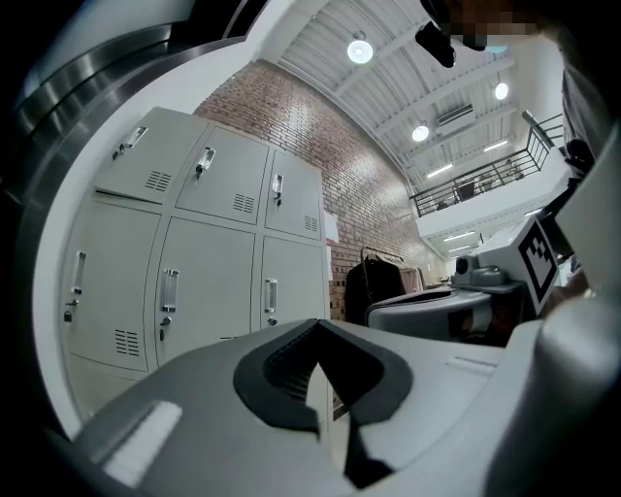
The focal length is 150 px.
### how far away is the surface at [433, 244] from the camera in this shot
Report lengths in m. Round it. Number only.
4.3

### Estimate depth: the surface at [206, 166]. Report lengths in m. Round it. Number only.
0.4

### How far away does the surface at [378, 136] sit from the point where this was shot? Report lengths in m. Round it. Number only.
3.7

